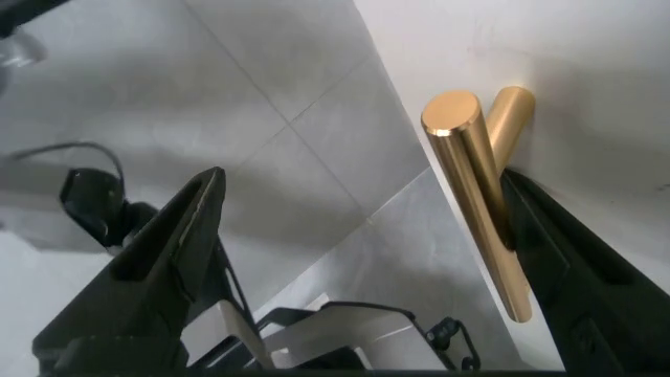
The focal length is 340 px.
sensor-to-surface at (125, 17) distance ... 51.5 centimeters.
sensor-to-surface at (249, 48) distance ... 59.4 centimeters.
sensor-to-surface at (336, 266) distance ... 97.0 centimeters.
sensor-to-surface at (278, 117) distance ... 68.8 centimeters.
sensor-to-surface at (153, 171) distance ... 66.3 centimeters.
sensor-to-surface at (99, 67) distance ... 54.7 centimeters.
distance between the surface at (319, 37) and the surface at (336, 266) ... 60.8 centimeters.
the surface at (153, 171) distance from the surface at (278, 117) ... 26.5 centimeters.
